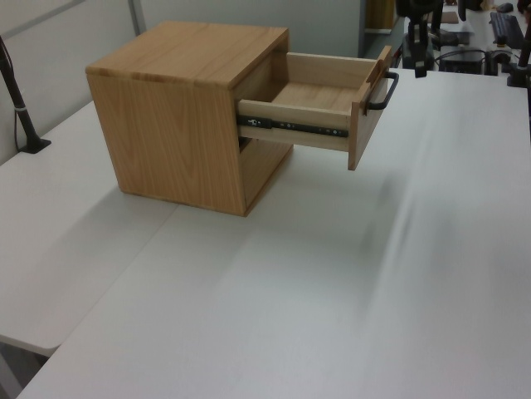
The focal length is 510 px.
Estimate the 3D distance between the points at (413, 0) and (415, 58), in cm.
11.2
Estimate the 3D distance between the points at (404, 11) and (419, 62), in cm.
11.5
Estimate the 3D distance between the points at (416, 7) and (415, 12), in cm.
0.9
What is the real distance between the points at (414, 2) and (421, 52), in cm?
9.3
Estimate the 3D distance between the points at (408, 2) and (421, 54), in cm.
10.2
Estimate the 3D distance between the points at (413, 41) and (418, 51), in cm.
2.8
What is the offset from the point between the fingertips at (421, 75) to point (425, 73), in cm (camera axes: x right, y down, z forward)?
0.5, -0.1, -1.1
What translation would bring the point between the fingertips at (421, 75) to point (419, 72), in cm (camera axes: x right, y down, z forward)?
-0.8, -0.1, -1.5
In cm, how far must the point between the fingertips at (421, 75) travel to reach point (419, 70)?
1.9
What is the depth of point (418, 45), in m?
0.942
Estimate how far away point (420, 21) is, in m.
0.938
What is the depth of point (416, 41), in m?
0.937
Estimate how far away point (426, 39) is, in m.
0.971
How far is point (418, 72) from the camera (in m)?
1.014
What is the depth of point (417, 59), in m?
0.997
